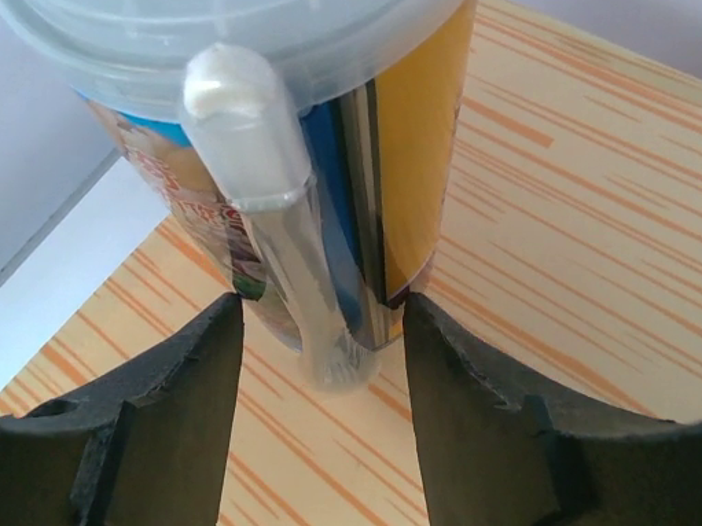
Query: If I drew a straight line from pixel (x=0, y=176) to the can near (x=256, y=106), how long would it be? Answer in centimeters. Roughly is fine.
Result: 67 centimeters
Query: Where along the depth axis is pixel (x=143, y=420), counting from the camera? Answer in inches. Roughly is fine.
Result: 3 inches
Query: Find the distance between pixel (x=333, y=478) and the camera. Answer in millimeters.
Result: 164 millimeters
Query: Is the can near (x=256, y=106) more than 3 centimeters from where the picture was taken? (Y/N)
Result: Y
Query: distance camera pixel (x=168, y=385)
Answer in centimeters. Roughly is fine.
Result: 8 centimeters
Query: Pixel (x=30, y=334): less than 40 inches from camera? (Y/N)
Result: Y
